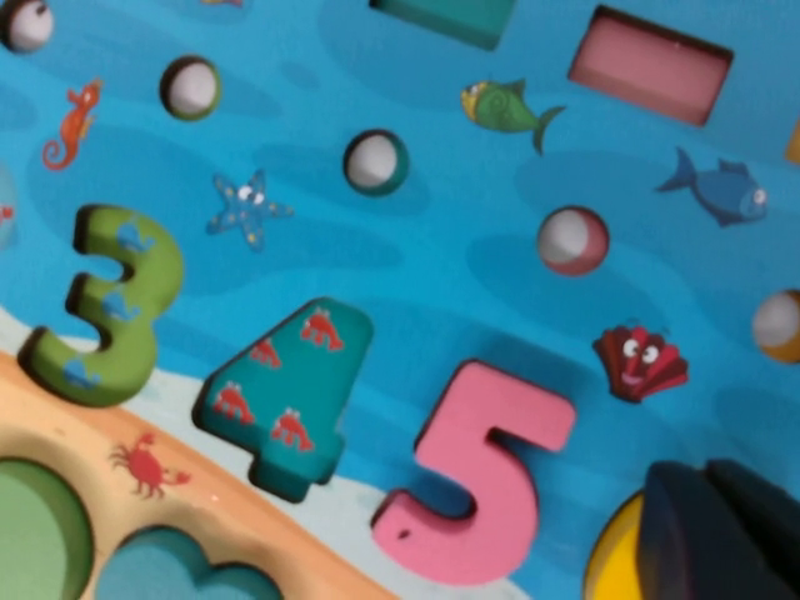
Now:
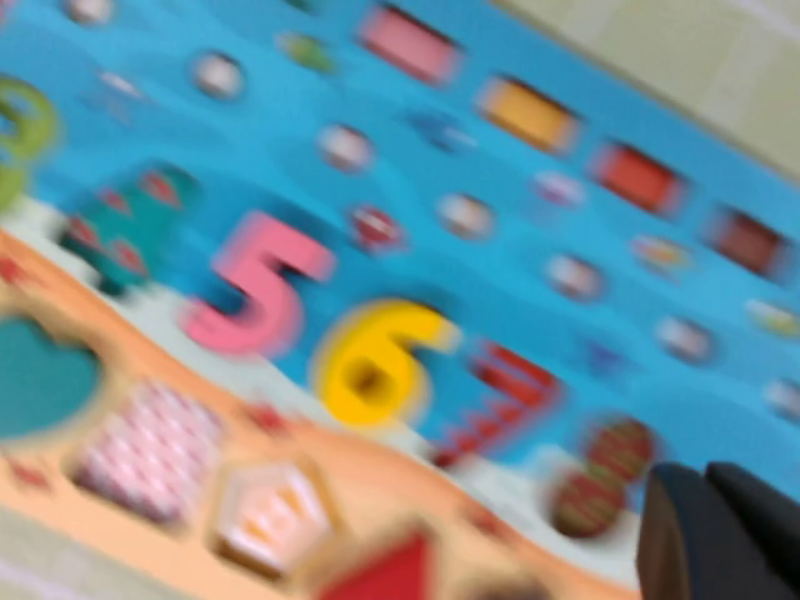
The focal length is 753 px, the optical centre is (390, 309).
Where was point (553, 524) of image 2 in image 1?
out of view
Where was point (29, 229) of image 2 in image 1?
[170, 414]
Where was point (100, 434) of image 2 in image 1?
out of view
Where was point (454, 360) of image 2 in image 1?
hidden
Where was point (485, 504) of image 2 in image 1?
out of view
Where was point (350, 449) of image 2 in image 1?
out of view
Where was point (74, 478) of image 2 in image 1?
out of view
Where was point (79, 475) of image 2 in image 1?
out of view
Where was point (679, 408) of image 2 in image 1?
out of view
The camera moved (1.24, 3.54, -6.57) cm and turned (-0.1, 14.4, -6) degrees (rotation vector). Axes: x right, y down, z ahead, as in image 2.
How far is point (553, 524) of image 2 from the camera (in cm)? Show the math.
Match in image 1: out of view, so can't triangulate
Depth by eye ≈ 22.3 cm
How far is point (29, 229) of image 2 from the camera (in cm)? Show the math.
Match in image 1: (170, 414)
Lens distortion: small
Corrected for the turn = (170, 414) rotated by (0.1, -14.4, 6) degrees = (-68, 388)
Disparity in y = 388 - 229 = 159 px
Pixels from centre = 388 - 309 = 79 px
Depth = (focal length × move down - pixels from centre × move ahead) / disparity = (753 × 3.54 - 79 × (-6.57)) / 159 = (2665.62 - (-519.03)) / 159 = 3184.65 / 159 = 20.0 cm
